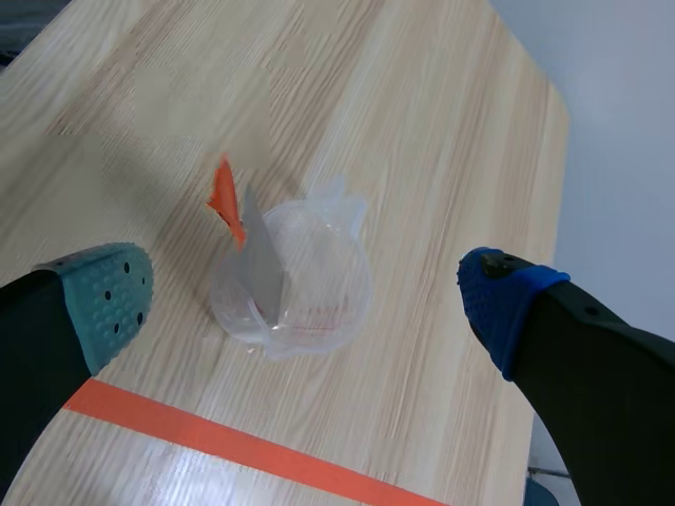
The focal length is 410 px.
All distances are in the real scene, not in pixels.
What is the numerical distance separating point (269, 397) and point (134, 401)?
94mm

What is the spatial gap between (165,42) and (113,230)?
15.1 cm

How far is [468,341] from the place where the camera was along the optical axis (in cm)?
45.3

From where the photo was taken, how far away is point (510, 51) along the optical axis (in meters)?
0.622

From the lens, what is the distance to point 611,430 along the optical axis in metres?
0.069

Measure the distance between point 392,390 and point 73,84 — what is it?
34.5 cm

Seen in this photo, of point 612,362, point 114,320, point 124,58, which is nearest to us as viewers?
point 612,362

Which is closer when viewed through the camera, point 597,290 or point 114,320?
point 114,320

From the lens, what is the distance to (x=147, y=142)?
0.948 ft

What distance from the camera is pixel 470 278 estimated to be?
112mm

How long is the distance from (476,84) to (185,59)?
1.263 feet

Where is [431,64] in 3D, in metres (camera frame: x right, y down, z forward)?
(0.106, -0.226, 0.498)

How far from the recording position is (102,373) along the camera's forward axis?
9.86 inches

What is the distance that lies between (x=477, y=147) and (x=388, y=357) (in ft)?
0.981

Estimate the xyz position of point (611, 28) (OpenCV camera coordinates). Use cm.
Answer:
(40.1, -33.3, 61.2)

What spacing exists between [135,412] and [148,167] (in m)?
0.163

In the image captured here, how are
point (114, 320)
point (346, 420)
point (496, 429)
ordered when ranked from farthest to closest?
point (496, 429)
point (346, 420)
point (114, 320)

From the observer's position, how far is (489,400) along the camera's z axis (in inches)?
18.01

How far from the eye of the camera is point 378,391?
0.370 meters

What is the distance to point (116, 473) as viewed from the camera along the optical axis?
24.6 centimetres

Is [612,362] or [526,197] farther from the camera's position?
[526,197]

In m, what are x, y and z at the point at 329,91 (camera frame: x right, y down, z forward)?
(-0.014, -0.153, 0.397)

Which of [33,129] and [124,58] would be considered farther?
[124,58]
